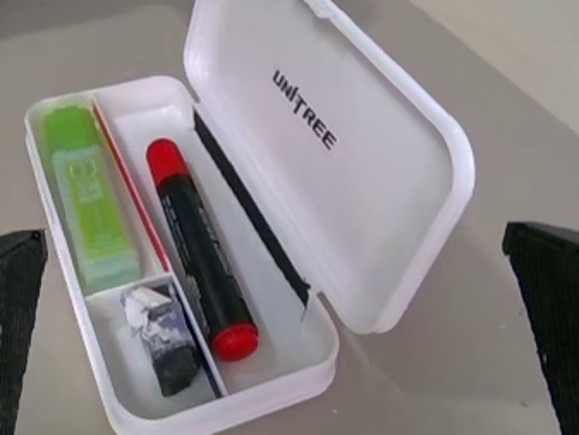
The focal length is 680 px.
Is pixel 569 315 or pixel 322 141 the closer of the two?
pixel 569 315

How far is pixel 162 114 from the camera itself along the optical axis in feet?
1.162

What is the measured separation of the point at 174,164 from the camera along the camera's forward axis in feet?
1.011

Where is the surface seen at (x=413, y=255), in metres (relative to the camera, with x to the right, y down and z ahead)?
(0.039, 0.012, 0.219)

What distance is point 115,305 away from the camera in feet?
0.856

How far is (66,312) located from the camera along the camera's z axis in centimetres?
26.5

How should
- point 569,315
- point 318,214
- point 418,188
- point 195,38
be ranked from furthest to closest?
point 195,38, point 318,214, point 418,188, point 569,315

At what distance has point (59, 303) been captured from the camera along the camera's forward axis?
0.267 meters

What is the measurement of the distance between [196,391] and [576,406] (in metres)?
0.175

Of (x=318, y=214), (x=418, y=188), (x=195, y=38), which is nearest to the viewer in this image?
(x=418, y=188)

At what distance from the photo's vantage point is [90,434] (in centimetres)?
22.8

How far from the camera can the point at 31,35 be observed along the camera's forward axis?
0.401m

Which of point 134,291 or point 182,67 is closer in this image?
point 134,291

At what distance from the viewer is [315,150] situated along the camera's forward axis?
0.267 m

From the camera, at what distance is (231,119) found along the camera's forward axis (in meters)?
0.329

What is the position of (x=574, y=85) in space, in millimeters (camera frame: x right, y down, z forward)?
(164, -77, 406)

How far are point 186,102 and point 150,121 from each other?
0.021m

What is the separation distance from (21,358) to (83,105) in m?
0.275

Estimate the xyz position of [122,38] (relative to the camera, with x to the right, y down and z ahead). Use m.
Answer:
(-0.102, -0.110, 0.405)

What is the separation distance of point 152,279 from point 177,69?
0.169 metres

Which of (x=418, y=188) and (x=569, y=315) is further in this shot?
(x=418, y=188)

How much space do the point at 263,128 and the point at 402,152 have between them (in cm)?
9.6

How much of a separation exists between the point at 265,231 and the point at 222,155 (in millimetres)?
53
